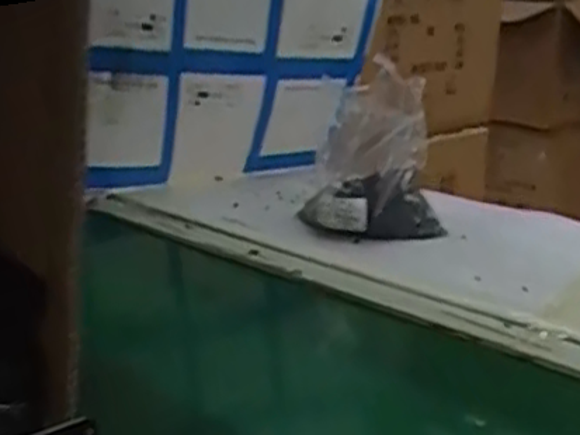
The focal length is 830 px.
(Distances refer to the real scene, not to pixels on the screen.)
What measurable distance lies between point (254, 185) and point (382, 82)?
0.731 feet

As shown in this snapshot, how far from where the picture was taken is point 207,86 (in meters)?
0.95

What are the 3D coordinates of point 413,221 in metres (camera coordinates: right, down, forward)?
(0.124, 0.004, 0.836)

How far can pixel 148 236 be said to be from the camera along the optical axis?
0.92 metres

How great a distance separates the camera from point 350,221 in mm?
820

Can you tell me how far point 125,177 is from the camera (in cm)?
102.2

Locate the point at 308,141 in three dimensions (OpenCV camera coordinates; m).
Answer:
(0.023, -0.098, 1.064)

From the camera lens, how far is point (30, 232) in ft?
1.98

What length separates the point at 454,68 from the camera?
52.52 inches

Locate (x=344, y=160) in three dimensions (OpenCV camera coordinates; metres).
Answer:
(0.054, -0.057, 0.827)

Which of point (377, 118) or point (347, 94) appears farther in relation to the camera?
point (347, 94)

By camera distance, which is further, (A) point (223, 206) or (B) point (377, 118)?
(A) point (223, 206)

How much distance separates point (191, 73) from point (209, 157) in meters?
0.12

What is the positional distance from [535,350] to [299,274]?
239mm

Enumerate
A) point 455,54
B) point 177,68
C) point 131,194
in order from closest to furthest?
point 177,68, point 131,194, point 455,54

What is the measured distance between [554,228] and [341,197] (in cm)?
22.0

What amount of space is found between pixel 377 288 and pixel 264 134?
1.126ft

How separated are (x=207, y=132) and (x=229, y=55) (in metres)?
0.10

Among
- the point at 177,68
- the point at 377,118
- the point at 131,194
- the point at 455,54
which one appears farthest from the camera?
the point at 455,54

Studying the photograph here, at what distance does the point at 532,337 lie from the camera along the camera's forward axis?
0.65 metres

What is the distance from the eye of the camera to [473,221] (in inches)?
34.34

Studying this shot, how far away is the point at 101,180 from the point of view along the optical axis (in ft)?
3.34

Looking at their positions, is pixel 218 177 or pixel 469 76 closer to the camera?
pixel 218 177
